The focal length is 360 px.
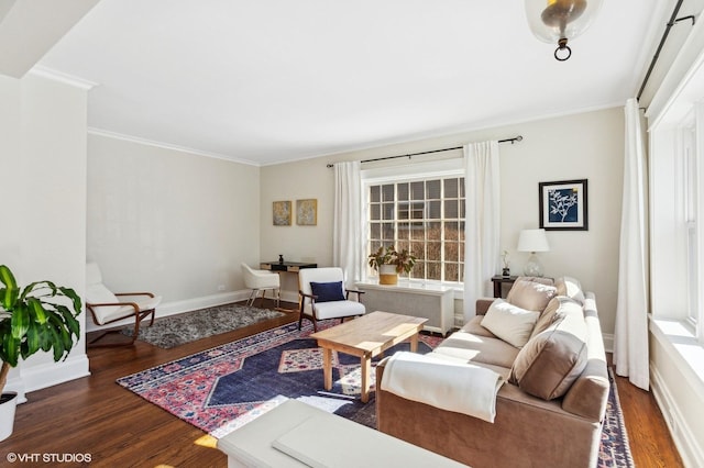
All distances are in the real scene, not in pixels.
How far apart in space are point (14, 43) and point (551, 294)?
421 centimetres

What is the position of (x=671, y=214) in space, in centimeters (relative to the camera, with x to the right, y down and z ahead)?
(255, -15, 291)

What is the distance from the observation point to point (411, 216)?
210 inches

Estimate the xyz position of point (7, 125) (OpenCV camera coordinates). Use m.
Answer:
(-2.60, -0.82, 2.75)

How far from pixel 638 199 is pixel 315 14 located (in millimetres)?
3002

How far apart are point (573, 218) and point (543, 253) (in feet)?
1.60

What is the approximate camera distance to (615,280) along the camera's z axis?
3764mm

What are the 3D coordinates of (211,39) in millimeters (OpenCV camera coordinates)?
(-964, -1342, 2504)

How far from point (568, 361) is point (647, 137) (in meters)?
2.86

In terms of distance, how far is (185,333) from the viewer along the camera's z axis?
4480mm

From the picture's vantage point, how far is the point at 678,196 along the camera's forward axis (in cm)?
288

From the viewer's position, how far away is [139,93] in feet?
11.4

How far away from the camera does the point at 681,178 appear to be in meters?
2.88

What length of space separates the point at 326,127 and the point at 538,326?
10.9 feet

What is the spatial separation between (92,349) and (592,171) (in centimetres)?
565

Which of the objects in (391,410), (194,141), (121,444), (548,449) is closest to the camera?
(548,449)

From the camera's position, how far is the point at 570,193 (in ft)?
13.0

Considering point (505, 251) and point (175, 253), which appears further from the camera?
point (175, 253)

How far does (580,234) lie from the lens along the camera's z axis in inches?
155

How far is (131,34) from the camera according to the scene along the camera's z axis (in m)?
2.46

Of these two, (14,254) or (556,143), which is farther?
(556,143)

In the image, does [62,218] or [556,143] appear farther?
[556,143]

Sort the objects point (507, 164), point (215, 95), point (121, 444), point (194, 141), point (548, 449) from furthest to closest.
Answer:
1. point (194, 141)
2. point (507, 164)
3. point (215, 95)
4. point (121, 444)
5. point (548, 449)
